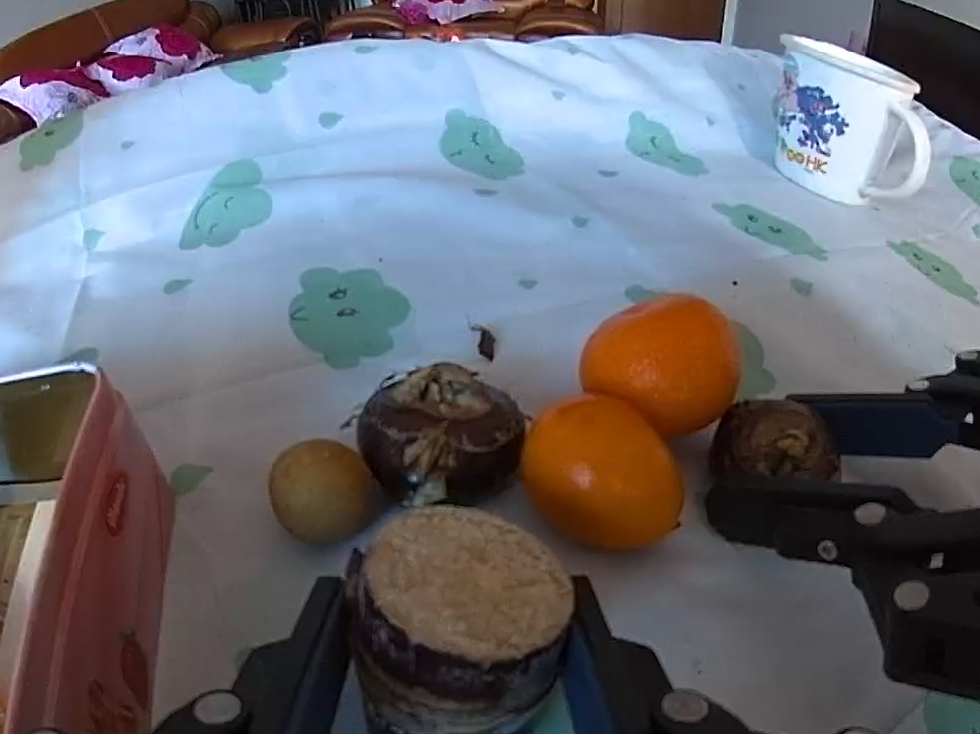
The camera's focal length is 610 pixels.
[request] If the picture were mirrored top-to-bottom, would the small brown fruit @ (322,488) then sit nearer the bottom edge than the white mug?
[reply] No.
[request] Between the white mug and the small brown fruit @ (322,488), which would max() with key set to pixel x return, the small brown fruit @ (322,488) or the white mug?
[reply] The white mug.
[request] In the camera view, does sliding the small brown fruit @ (322,488) toward the white mug mean moving it left or right?
[reply] Right.
[request] To crop the small brown fruit @ (322,488) out of the photo while keeping the white mug, which edge should you trim from: top or bottom?
[reply] Bottom.
[request] If someone wrongly assumed the small brown fruit @ (322,488) and the white mug were equally far from the camera, would they underestimate or overestimate how big the small brown fruit @ (322,488) is compared with the white mug?
[reply] Overestimate.
[request] Starting at the camera, which would the arm touch after the longer straight move, the white mug or the small brown fruit @ (322,488)?
[reply] The white mug.
